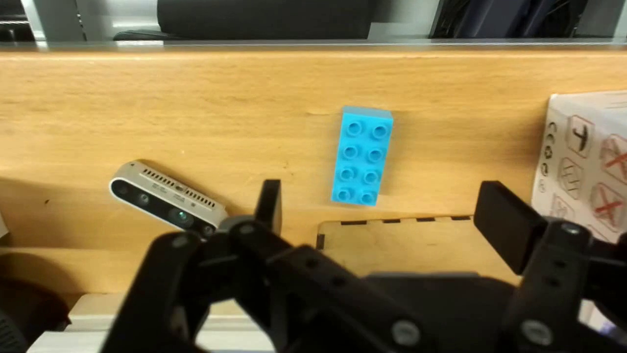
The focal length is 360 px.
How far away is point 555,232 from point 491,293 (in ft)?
0.137

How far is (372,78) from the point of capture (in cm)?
23.7

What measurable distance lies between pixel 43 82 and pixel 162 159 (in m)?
0.101

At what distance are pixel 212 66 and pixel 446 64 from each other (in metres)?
0.155

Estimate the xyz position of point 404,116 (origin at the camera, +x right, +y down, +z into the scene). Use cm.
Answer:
(6.0, -4.2, 24.5)

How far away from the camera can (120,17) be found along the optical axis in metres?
0.398

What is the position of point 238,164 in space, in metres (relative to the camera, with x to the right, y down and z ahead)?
(-0.060, -0.010, 0.278)

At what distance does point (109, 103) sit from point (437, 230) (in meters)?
0.265

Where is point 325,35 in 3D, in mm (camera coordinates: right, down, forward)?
(10, -146, 367)

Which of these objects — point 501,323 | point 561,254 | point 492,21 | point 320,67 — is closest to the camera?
point 501,323

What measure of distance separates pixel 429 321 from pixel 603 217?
0.536ft

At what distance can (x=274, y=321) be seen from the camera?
100mm

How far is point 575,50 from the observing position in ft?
0.728

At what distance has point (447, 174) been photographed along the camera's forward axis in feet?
0.853

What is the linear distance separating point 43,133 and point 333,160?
0.230m

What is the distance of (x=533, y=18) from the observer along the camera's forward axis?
1.007ft

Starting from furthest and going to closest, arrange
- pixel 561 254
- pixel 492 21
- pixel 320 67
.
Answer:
pixel 492 21 > pixel 320 67 > pixel 561 254

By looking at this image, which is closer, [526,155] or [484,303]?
[484,303]

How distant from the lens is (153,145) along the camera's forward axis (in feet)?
0.919

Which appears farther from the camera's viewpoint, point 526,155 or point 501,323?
point 526,155

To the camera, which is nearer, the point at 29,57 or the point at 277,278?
the point at 277,278

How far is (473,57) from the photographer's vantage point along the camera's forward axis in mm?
225

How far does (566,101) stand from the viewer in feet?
0.711
